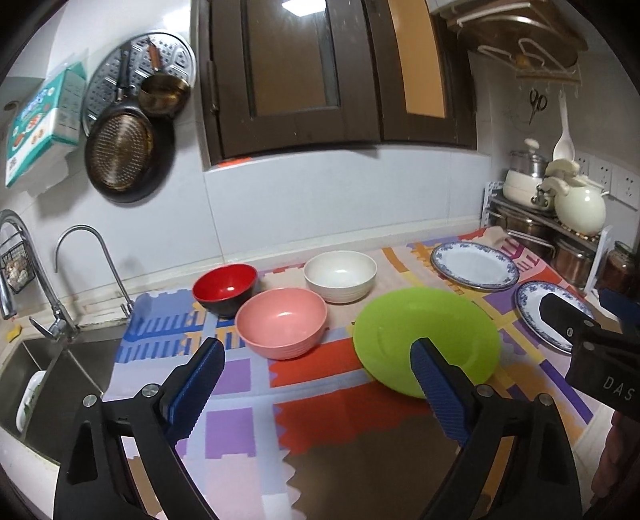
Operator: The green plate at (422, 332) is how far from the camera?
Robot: 330 mm
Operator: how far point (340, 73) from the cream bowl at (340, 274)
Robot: 401 mm
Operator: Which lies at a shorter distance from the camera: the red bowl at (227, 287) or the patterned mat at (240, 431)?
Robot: the patterned mat
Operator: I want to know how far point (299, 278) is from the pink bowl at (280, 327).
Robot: 148 mm
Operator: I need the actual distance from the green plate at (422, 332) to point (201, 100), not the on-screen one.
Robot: 599 mm
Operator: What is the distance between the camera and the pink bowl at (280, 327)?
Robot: 360 mm
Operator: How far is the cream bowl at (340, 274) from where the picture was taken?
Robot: 470 mm
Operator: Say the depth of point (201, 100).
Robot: 378 mm
